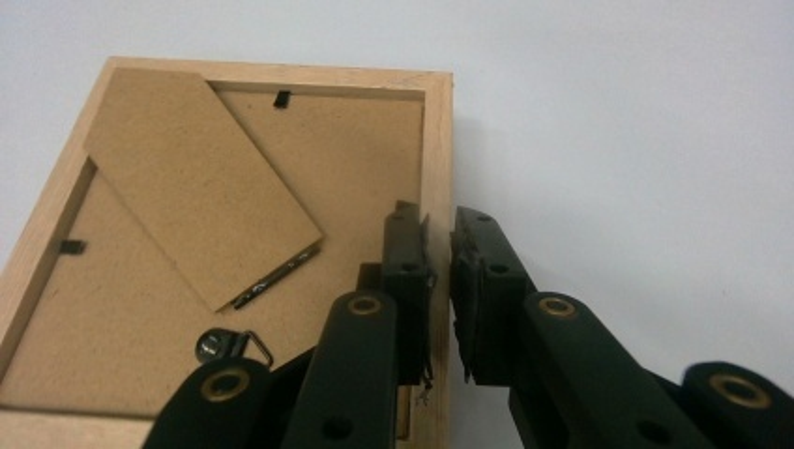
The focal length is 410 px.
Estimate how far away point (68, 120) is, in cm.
16.6
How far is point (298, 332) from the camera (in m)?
0.093
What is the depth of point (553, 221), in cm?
14.7
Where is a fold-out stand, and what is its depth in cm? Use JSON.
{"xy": [201, 182], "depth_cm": 10.2}
